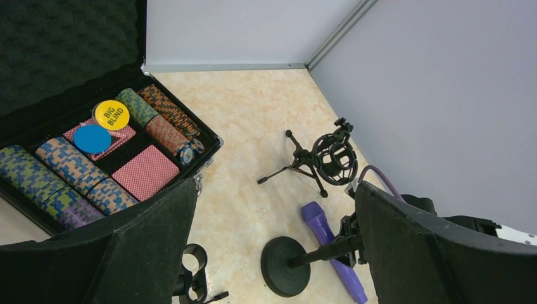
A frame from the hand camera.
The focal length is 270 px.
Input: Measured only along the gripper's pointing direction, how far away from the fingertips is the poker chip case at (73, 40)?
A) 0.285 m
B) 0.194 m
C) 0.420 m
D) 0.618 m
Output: A
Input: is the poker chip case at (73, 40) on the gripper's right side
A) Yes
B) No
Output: B
